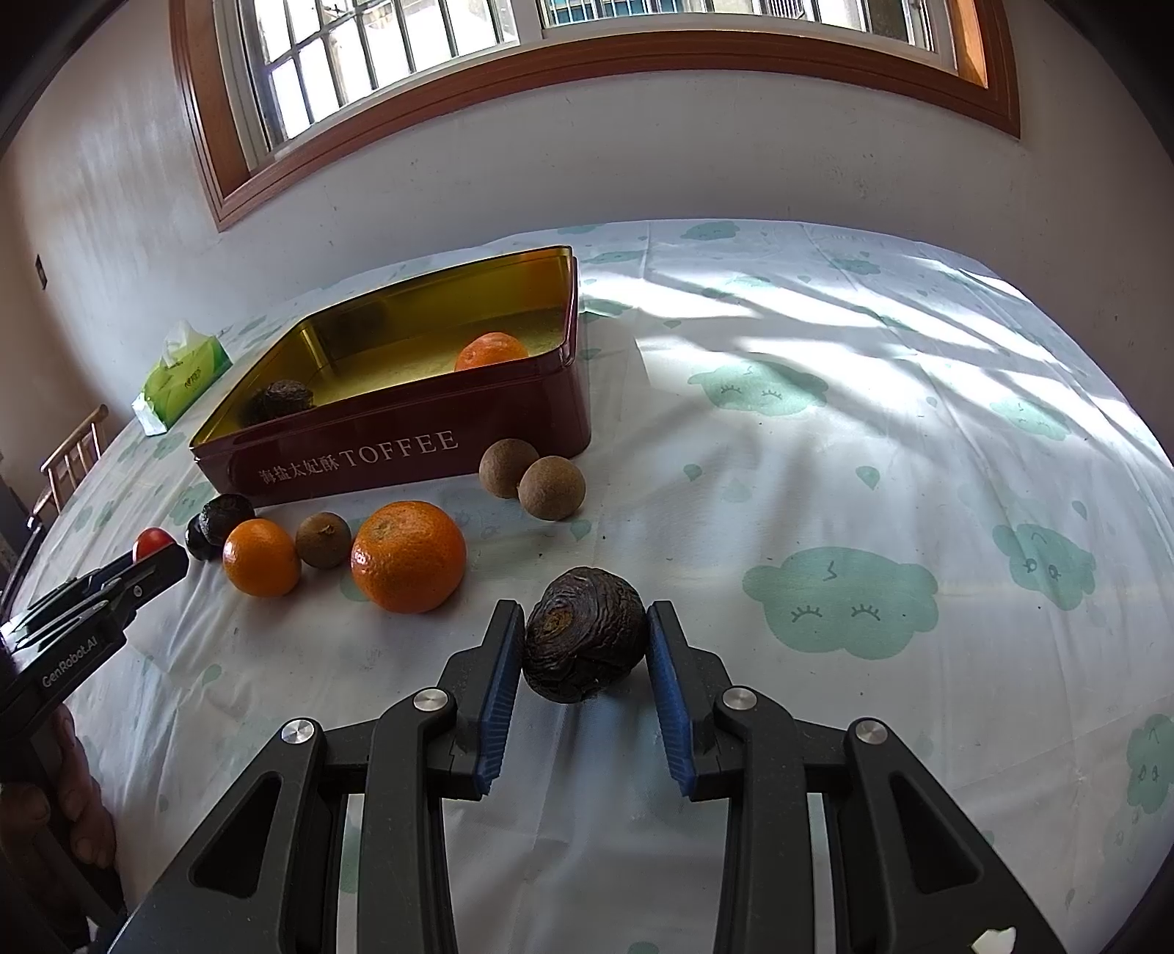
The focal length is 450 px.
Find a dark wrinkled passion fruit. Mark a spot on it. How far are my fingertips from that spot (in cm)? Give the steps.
Where the fingertips would meet: pixel (588, 624), depth ≈ 12.9 cm
Dark wrinkled passion fruit: pixel (585, 644), depth ≈ 10.6 cm
Ahead = object depth − fingertip depth = 10.6 − 12.9 = -2.3 cm
Right of the fingertips ≈ -0.1 cm
Down from the fingertips ≈ -0.1 cm
Distance = √(ahead² + right² + down²) = √((-2.3)² + (-0.1)² + (-0.1)²) = 2.3 cm
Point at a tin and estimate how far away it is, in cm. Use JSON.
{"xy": [412, 448], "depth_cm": 18.9}
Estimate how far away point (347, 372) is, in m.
0.314
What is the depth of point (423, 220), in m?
0.617
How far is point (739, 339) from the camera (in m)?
0.249
